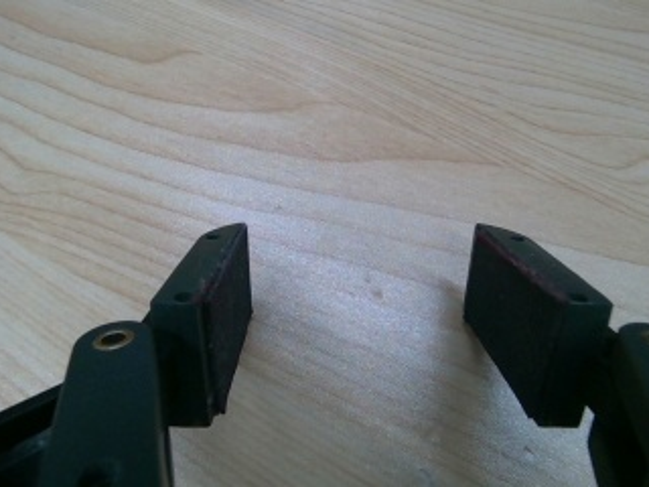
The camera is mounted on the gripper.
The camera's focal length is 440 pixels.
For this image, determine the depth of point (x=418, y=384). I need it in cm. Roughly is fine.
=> Depth: 10cm.
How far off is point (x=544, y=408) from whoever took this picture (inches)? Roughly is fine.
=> 3in from the camera.
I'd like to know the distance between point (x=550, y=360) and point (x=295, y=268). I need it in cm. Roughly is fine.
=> approx 6cm
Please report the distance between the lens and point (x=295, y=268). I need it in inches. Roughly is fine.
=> That's 4in.
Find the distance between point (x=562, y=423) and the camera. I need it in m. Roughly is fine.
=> That's 0.07m.
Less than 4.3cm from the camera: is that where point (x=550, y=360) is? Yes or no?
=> no
